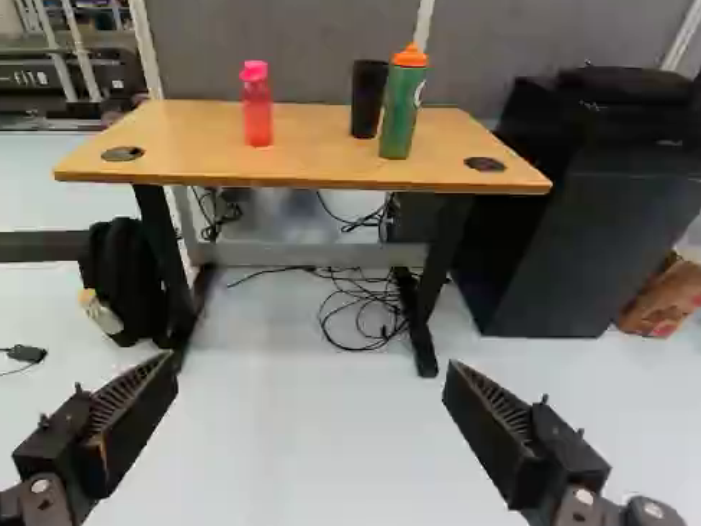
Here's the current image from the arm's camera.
1. What's the minimum gripper opening that fits around the green bottle seen at [399, 117] in millimeters? Return JSON.
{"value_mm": 78}
2. Need the closer of the green bottle seen at [399, 117] and the table seen at [182, 143] to the camera. Return JSON.
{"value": "green bottle"}
3. Camera distance of the black cup seen at [367, 100] in millimeters? Return JSON.
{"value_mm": 828}
